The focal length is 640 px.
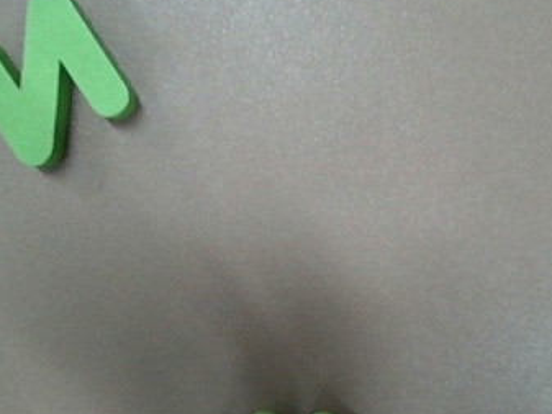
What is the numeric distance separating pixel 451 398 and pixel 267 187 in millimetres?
68

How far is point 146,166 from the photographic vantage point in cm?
15.3

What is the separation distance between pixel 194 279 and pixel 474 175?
0.233 feet

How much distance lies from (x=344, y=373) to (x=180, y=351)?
4.0 cm

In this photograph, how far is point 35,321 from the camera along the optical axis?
15.7 centimetres

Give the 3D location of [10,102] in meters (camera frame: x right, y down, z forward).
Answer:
(-0.058, -0.023, 0.147)

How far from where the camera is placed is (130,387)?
157mm

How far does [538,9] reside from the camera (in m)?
0.144

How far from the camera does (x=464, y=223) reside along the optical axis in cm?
14.8

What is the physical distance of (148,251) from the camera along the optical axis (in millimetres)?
154

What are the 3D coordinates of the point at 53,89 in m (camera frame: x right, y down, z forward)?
(-0.049, -0.026, 0.146)

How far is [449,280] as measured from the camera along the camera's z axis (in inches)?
5.87

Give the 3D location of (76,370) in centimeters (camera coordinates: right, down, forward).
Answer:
(-4.9, 4.0, 15.7)

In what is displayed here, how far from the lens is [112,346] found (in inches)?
6.15

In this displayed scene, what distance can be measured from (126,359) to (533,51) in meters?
0.121

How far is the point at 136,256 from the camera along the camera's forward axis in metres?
0.154

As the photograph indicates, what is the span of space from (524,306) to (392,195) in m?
0.042

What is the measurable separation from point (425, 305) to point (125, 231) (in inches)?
2.90
